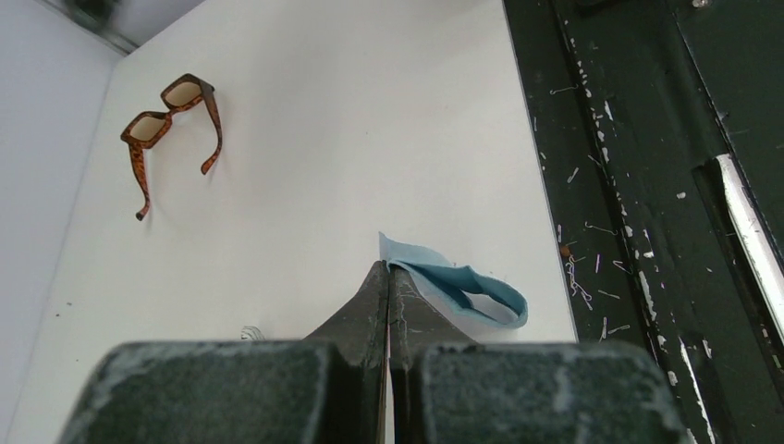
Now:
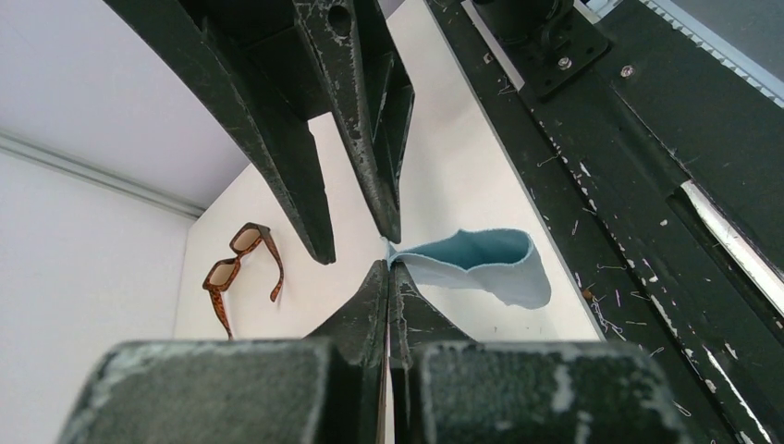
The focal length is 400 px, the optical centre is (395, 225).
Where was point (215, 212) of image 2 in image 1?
[150, 51]
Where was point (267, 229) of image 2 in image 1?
[211, 88]
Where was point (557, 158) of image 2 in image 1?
[578, 89]
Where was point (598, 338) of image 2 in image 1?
[567, 301]
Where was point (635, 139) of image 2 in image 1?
[680, 89]
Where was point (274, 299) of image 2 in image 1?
[205, 171]
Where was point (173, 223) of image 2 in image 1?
[98, 54]
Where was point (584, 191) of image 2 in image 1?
[600, 136]
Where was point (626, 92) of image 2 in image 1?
[690, 28]
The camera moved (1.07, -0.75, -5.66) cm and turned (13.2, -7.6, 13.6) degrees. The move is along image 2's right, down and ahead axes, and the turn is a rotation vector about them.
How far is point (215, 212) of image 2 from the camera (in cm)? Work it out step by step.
In image 1: (150, 51)
Lens distortion: small
Without the rotation = (150, 51) rotated by (-13.2, 7.6, -13.6) degrees = (209, 207)
Parallax in x = 209 - 215 = -6 px, too small to triangulate
Depth ≈ 82.3 cm
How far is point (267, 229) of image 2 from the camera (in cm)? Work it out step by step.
In image 1: (211, 88)
Lens distortion: small
Without the rotation = (211, 88) rotated by (-13.2, 7.6, -13.6) degrees = (263, 225)
Parallax in x = 263 - 267 = -4 px, too small to triangulate
Depth ≈ 62.2 cm
